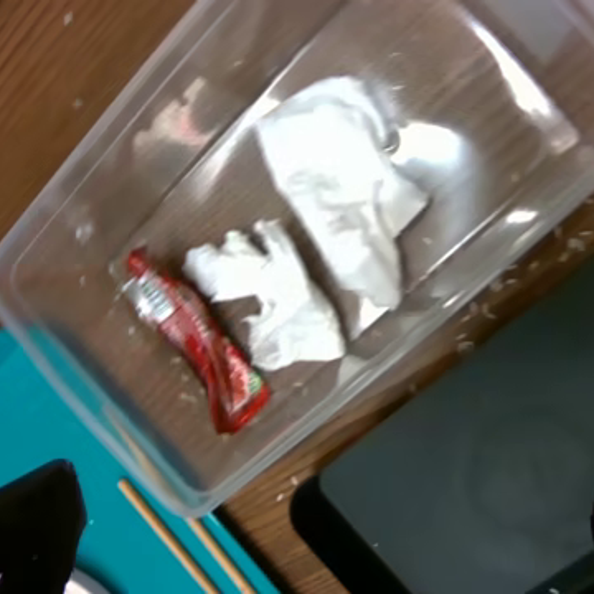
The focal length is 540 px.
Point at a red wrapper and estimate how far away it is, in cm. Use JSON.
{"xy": [165, 299], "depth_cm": 35.2}
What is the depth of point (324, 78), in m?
0.337
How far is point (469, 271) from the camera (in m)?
0.334
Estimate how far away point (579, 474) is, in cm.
33.3
